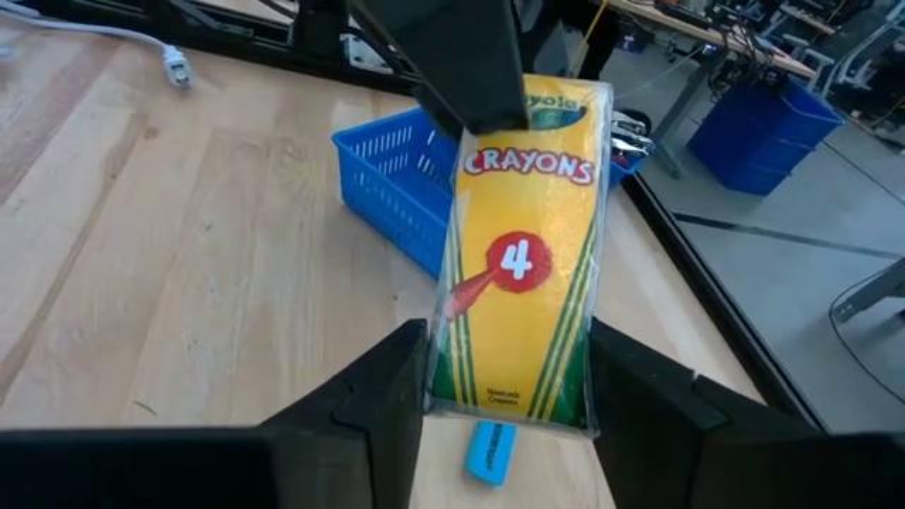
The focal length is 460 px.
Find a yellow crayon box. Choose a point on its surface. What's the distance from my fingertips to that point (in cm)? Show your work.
Where the fingertips would meet: pixel (499, 333), depth ≈ 10.9 cm
Yellow crayon box: pixel (506, 365), depth ≈ 9.3 cm
Forward = object depth - fingertip depth = 9.3 - 10.9 = -1.6 cm
Right of the fingertips ≈ 0.0 cm
Down from the fingertips ≈ 0.4 cm
Straight-line distance = sqrt(forward^2 + right^2 + down^2) = sqrt((-1.6)^2 + 0.0^2 + 0.4^2) = 1.6 cm
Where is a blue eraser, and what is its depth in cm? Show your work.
Position in the image: (495, 436)
Edge pixels: (470, 447), (510, 457)
Size in pixels = sqrt((510 - 470)^2 + (457 - 447)^2) = 41 px
Physical size ≈ 2.3 cm
Distance from the camera = focal length * physical size / size in pixels = 460 * 2.3 / 41 = 25.8 cm
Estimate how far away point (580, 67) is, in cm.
277.2
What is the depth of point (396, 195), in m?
0.319
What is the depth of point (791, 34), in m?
4.241
